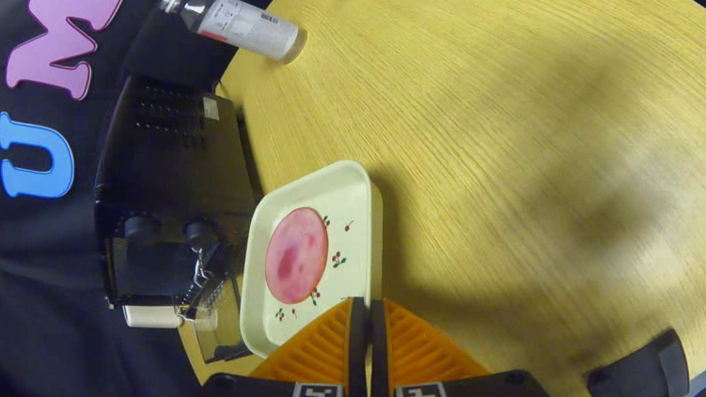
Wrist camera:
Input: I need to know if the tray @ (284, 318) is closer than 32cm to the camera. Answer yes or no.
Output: Yes.
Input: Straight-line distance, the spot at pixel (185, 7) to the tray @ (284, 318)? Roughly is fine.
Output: Around 38cm.
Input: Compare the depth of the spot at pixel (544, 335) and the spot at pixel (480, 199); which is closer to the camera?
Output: The spot at pixel (544, 335).
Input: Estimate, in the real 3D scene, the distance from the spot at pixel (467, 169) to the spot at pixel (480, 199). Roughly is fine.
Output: Around 2cm.
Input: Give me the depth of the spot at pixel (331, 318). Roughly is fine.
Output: Around 13cm.
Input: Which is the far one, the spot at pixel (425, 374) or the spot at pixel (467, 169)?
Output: The spot at pixel (467, 169).
